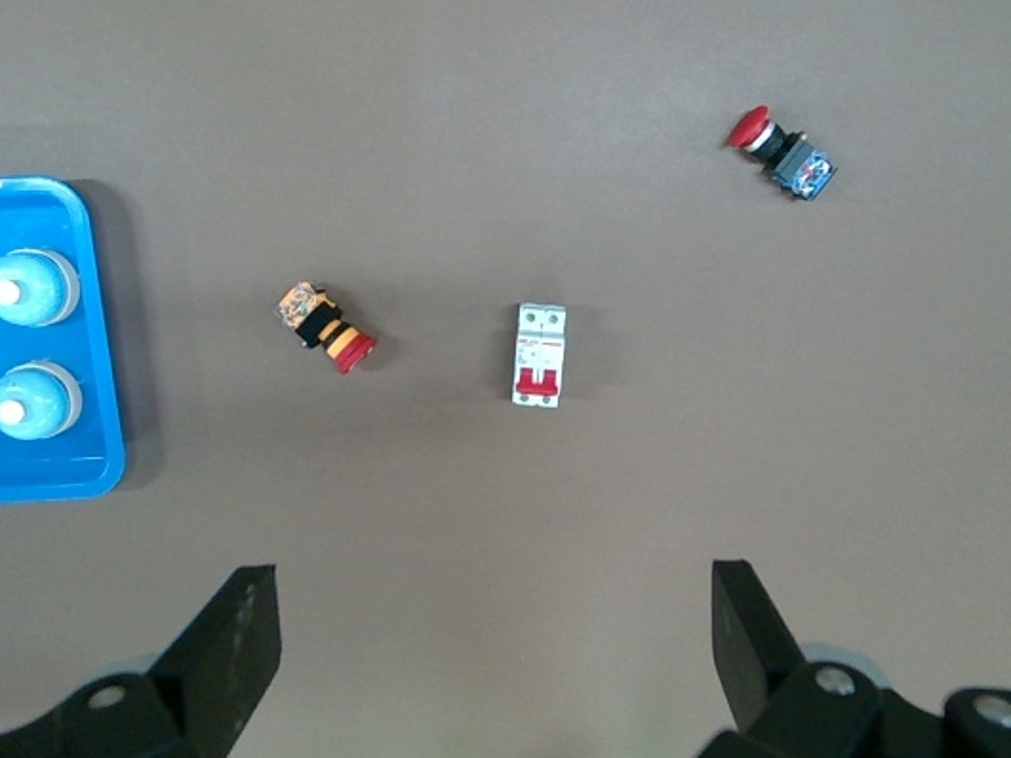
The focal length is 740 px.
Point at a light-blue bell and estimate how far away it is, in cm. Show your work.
Position in the image: (29, 284)
Edge pixels: (31, 250), (31, 324)
Apparent span = 324 − 250 = 74 px
Physical span ≈ 5.7 cm
Depth = focal length × physical span / apparent span = 740 × 5.7 / 74 = 57.0 cm
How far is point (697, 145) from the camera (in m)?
0.584
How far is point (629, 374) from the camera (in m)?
0.614
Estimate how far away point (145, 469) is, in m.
0.630
